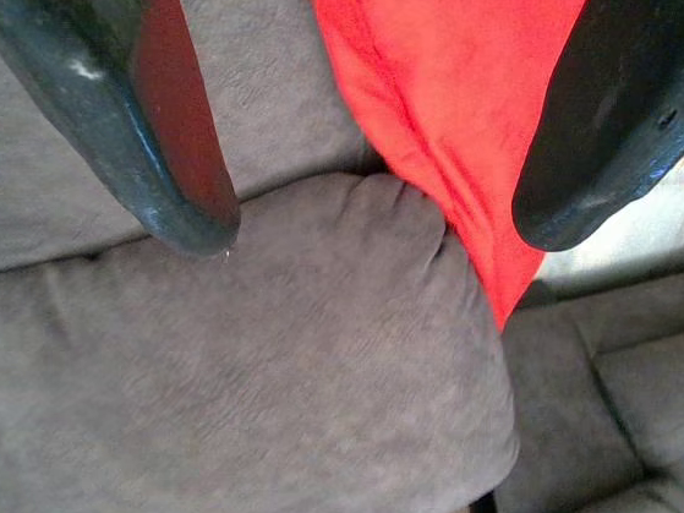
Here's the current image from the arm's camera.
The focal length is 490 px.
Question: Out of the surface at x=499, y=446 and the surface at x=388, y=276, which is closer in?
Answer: surface at x=388, y=276

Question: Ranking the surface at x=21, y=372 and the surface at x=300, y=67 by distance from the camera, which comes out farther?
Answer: surface at x=21, y=372

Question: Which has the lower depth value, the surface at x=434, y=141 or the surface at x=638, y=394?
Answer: surface at x=434, y=141

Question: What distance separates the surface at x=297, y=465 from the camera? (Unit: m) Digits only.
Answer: 0.279

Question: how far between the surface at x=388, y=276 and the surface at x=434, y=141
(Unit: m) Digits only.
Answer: 0.074

